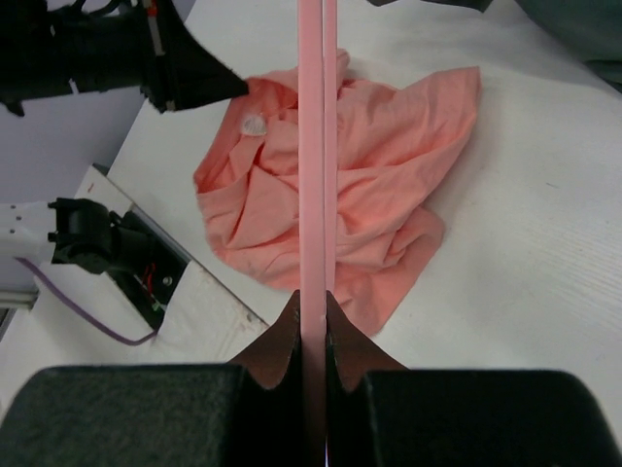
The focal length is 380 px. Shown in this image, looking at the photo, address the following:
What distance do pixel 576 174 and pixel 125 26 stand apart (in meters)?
0.395

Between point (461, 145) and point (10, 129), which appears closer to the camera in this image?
point (461, 145)

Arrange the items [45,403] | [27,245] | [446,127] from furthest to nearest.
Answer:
[27,245] → [446,127] → [45,403]

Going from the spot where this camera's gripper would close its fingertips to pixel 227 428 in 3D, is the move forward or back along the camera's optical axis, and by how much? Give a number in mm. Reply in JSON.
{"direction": "back", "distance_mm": 116}

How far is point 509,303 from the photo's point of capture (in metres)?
0.335

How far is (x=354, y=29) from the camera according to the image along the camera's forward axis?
495 mm

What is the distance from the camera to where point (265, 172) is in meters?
0.397

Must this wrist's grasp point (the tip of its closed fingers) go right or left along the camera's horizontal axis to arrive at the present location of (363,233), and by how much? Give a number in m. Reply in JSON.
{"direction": "right", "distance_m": 0.043}

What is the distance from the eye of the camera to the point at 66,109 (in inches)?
27.22

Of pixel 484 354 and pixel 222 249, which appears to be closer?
pixel 484 354

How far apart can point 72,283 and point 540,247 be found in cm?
76.6

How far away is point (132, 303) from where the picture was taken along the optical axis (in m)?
0.603

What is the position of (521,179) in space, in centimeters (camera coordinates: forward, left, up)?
(35.1, -18.8, 5.6)

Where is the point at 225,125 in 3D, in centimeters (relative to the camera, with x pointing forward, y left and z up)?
(41.3, 10.1, 12.3)

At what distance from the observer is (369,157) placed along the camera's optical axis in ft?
1.214

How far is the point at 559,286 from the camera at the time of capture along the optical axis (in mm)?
318

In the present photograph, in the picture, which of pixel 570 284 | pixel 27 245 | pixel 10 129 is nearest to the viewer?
pixel 570 284

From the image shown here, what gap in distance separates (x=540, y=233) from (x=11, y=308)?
999 millimetres

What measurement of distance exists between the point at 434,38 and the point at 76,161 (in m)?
0.689

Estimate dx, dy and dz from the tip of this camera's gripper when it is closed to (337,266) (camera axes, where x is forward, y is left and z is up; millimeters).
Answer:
(244, -21, -9)

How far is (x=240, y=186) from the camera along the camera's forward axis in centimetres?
40.8

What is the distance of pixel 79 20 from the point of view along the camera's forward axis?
289 mm

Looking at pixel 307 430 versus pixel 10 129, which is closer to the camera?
pixel 307 430

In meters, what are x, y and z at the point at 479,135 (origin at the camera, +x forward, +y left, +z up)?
(0.380, -0.161, 0.104)

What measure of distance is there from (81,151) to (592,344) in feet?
2.796

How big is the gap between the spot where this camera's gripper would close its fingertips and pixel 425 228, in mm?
237

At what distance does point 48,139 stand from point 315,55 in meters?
0.780
